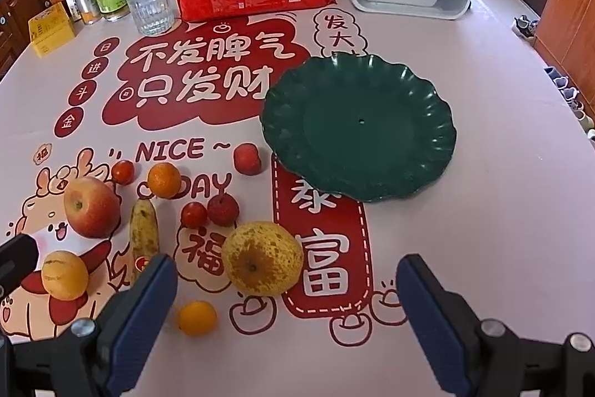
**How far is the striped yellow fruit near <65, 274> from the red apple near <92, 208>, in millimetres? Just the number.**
74

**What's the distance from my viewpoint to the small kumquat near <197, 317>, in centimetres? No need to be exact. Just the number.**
27

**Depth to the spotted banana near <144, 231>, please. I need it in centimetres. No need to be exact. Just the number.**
31

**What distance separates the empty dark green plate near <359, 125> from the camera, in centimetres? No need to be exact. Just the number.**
41

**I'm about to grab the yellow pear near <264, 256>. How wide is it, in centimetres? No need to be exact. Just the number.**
7

